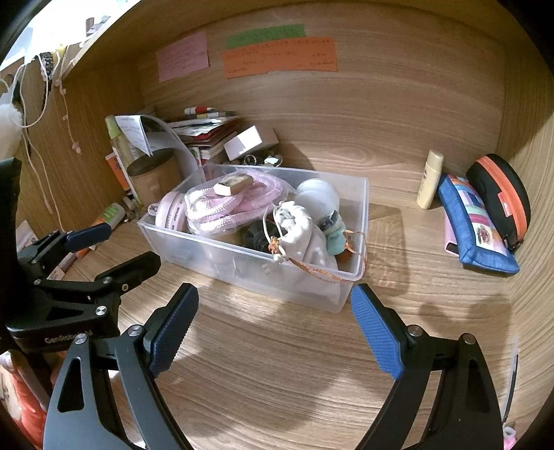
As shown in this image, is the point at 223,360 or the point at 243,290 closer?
the point at 223,360

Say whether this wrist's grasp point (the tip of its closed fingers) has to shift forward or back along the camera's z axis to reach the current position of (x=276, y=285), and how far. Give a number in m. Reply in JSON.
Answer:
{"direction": "forward", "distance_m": 0.073}

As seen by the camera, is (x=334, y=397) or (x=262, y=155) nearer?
(x=334, y=397)

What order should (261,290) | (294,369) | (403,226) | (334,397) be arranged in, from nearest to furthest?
(334,397) → (294,369) → (261,290) → (403,226)

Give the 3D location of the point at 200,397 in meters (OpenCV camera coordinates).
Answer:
(-0.068, 0.155, 0.143)

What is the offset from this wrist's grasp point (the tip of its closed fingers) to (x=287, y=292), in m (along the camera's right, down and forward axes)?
(0.013, 0.026, 0.076)

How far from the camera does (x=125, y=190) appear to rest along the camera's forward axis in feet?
1.37

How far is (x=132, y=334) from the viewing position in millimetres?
64

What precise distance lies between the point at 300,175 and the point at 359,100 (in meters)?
0.17

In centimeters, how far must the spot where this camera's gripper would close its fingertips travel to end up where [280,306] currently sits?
9.8

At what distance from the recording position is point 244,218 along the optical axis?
8.13 inches

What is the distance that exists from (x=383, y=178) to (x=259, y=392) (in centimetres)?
38.0

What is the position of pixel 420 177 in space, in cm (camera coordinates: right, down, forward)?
(27.0, -9.6, 31.6)

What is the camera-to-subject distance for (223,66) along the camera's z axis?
307mm

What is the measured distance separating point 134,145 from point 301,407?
443 mm

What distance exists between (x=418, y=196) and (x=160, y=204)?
15.76 inches

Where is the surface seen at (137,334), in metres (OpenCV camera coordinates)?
(-0.054, 0.042, 0.065)

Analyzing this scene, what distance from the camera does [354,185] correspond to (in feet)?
0.86

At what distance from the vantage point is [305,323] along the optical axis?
0.649 ft

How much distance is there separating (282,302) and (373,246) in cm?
14.2

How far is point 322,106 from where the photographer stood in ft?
1.02

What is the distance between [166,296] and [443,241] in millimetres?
397

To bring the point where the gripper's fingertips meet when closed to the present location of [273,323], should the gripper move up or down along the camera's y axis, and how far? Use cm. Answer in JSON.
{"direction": "down", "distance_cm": 5.9}

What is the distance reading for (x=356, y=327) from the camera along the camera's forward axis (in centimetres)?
18.5

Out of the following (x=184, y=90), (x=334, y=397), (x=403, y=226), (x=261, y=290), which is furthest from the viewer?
(x=184, y=90)

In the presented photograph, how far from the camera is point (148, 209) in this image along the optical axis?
241 millimetres
